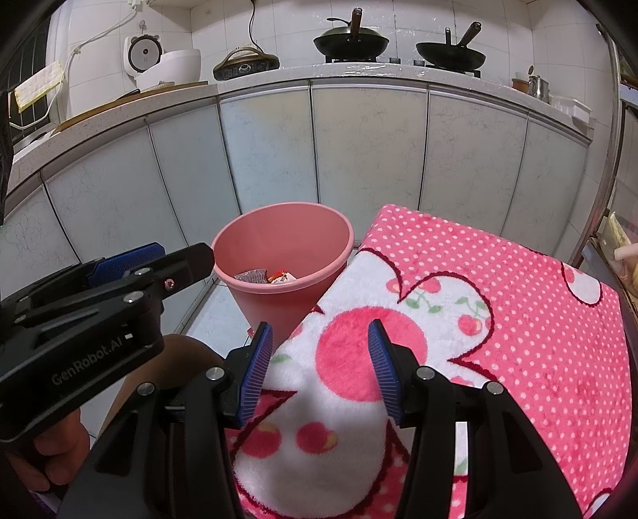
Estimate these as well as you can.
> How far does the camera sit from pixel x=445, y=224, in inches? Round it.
I'd say 14 inches.
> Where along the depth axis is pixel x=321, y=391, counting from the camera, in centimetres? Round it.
Its depth is about 19 centimetres.
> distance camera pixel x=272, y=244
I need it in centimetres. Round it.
48 centimetres or so.
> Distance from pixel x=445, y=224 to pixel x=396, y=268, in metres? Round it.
~0.14 metres
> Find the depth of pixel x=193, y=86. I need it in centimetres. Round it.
Estimated at 61 centimetres.
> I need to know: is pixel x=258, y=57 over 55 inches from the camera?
no
